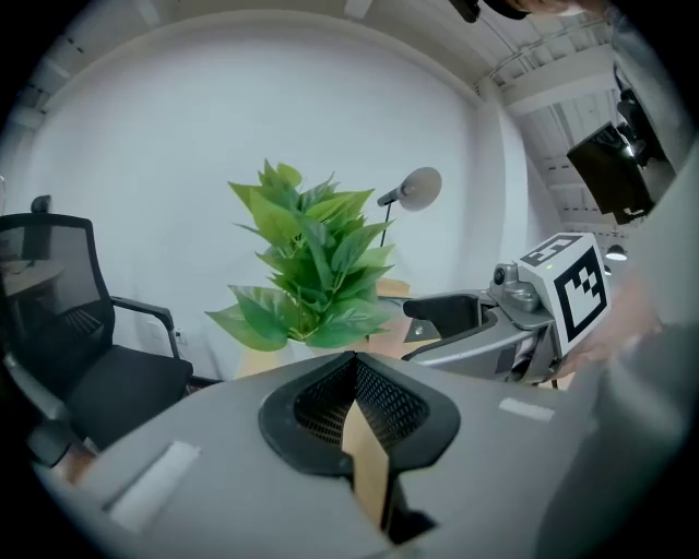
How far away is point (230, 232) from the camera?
64.1cm

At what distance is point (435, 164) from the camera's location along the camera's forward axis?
85.9 cm

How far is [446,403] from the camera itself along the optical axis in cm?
4.7

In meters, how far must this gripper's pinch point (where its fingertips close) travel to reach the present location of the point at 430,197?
0.543

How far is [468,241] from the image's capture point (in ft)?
3.445

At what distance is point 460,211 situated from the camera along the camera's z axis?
981mm

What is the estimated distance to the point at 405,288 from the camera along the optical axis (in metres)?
0.760

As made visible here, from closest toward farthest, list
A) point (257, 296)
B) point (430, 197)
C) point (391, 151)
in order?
point (257, 296) < point (430, 197) < point (391, 151)

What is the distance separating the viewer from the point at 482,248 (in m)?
0.998

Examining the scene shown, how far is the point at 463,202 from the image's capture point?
97.7 cm

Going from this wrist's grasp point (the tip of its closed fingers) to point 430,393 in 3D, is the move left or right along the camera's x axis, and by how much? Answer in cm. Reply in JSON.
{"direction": "right", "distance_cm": 2.4}

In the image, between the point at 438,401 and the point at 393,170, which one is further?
the point at 393,170

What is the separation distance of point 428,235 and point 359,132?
2.295 ft

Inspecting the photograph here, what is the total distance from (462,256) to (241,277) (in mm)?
1373

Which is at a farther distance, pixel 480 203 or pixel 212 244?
pixel 480 203

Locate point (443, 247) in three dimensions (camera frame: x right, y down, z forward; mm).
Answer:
(604, -191, 985)

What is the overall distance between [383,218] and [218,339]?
108.8 centimetres

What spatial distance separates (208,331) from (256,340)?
2.927ft

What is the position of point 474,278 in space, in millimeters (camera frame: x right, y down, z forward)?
(896, 18, 1037)

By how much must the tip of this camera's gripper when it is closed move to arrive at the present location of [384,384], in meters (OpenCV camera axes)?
(0.009, 0.001, -0.038)

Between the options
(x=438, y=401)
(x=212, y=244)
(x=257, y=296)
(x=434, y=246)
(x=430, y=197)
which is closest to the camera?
(x=438, y=401)

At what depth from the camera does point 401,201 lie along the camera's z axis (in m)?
0.478

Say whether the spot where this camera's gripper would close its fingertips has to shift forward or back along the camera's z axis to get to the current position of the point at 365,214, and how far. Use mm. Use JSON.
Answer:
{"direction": "forward", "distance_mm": 692}

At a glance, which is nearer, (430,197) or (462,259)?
(430,197)

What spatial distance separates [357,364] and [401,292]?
0.698 metres

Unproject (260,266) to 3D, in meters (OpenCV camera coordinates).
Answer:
(-0.423, -0.044, 0.709)

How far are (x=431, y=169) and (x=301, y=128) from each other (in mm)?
673
